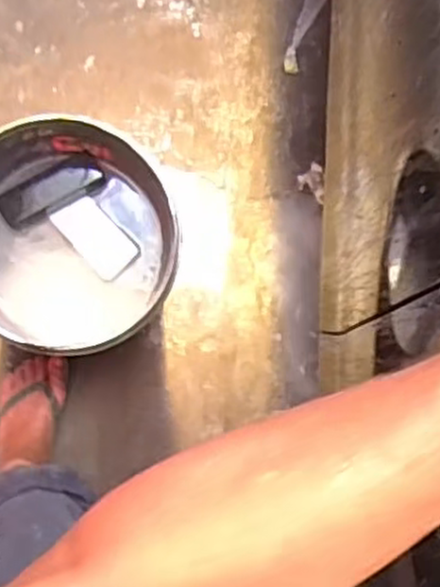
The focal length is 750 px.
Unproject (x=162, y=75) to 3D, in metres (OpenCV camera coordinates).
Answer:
(-0.095, -0.359, 1.271)

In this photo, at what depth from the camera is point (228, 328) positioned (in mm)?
1258

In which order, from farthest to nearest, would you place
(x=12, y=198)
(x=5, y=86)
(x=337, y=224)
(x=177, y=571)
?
(x=5, y=86)
(x=12, y=198)
(x=337, y=224)
(x=177, y=571)

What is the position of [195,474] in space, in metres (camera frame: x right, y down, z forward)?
(-0.008, 0.063, 0.260)

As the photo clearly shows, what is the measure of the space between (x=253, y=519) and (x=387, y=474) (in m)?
0.046

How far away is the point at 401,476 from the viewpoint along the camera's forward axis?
0.802 ft

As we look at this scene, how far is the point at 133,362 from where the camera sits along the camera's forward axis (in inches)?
50.14

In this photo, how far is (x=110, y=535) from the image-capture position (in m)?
0.256

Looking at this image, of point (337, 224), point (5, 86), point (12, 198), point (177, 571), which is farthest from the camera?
point (5, 86)

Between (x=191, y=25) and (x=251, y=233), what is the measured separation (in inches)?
13.93

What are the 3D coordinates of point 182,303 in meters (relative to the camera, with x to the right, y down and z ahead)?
(-0.061, 0.018, 1.233)

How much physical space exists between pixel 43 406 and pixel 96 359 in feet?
0.440

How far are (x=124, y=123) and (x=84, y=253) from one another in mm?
306

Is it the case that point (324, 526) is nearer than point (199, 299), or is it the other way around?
point (324, 526)

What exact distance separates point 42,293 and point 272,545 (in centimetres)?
84.6

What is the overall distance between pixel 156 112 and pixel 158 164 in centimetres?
9.7

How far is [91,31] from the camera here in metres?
1.266

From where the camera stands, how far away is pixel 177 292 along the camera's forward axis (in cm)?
122.9

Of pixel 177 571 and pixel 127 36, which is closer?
pixel 177 571

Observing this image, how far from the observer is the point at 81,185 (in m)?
1.082

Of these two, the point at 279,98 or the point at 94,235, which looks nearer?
the point at 94,235

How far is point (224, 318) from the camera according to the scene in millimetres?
1256

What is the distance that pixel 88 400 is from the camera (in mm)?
1253
